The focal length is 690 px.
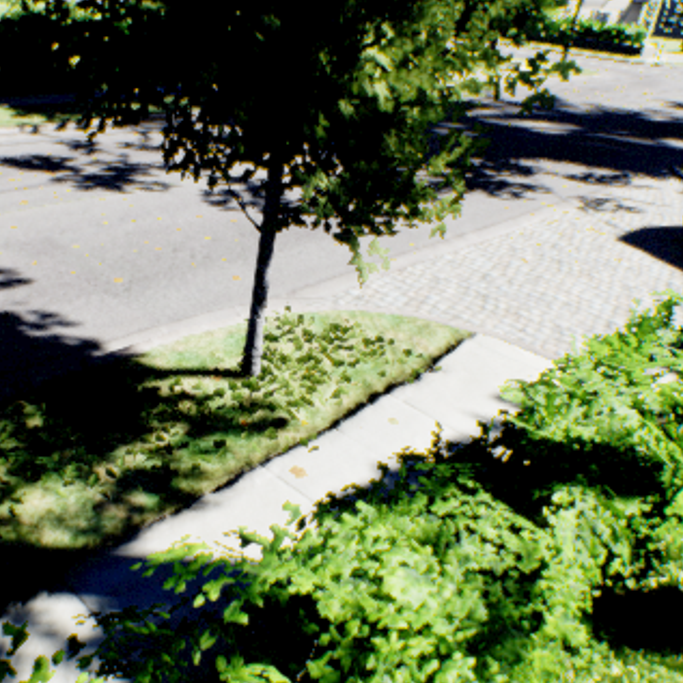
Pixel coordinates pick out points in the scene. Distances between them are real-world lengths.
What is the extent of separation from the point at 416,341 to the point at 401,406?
135 cm

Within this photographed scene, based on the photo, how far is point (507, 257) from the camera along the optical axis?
10592 mm

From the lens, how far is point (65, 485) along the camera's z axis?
185 inches

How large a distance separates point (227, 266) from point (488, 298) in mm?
3338

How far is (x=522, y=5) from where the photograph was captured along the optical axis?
4.89 meters

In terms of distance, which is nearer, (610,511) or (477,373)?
(610,511)

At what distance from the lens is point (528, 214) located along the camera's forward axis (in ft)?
42.0

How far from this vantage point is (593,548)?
3841 mm

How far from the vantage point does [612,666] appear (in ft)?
14.5

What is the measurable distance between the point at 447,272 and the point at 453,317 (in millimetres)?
1462

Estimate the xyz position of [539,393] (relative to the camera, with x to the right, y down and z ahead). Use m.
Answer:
(1.23, 0.34, 4.68)

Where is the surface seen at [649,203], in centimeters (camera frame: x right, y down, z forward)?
(582, -267, 1448)

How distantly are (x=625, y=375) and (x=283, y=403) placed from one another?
9.08ft

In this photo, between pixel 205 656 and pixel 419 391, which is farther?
pixel 419 391

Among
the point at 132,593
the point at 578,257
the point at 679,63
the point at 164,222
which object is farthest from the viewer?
the point at 679,63

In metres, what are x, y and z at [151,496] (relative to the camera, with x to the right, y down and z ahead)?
(-1.38, 1.12, 4.79)

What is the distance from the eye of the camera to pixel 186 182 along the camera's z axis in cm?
1196

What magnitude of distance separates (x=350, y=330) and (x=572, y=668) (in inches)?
160

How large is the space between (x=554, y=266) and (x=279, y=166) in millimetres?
6066

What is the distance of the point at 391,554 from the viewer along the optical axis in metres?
2.85

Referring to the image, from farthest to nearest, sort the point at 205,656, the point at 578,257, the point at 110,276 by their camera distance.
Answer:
the point at 578,257 > the point at 110,276 > the point at 205,656

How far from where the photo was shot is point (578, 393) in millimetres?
4818

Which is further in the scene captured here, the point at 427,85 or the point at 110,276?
the point at 110,276
